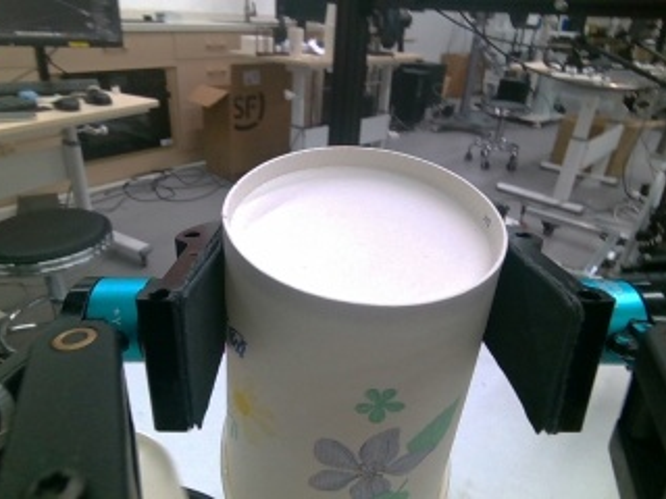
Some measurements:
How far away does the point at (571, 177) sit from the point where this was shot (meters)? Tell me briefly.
In this image, the depth of the point at (571, 177) is roughly 2.500 m.

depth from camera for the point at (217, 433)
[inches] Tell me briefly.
The camera sees the point at (217, 433) at a depth of 14.8 in.

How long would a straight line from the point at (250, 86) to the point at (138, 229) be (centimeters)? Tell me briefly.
Straight-line distance, the point at (250, 86) to the point at (138, 229): 101.0 cm.

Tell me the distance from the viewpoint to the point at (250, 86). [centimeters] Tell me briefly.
The depth of the point at (250, 86) is 245.2 cm.

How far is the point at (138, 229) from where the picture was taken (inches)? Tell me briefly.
The distance between the lens and the point at (138, 229) is 79.9 in.

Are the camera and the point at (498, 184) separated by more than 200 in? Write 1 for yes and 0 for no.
0

